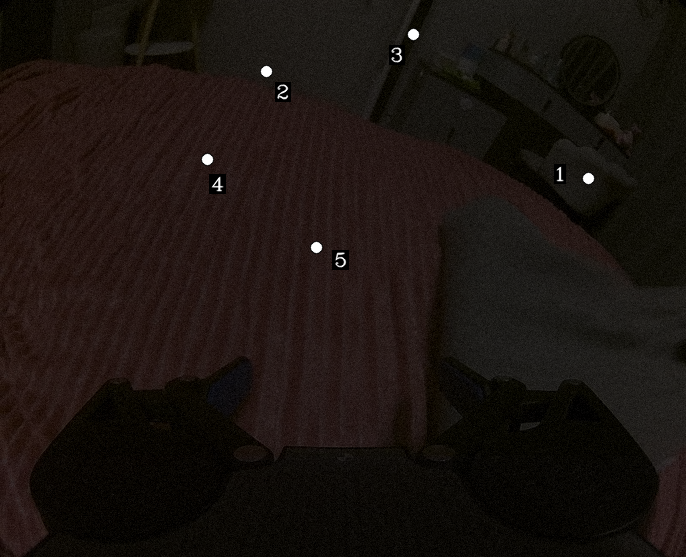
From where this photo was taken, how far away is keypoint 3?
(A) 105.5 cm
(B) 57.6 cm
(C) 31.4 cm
(A)
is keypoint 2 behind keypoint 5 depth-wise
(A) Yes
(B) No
(A)
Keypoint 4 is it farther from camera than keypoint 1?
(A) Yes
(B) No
(B)
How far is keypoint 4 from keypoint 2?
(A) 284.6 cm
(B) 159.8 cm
(B)
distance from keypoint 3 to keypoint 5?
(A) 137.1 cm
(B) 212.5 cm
(A)
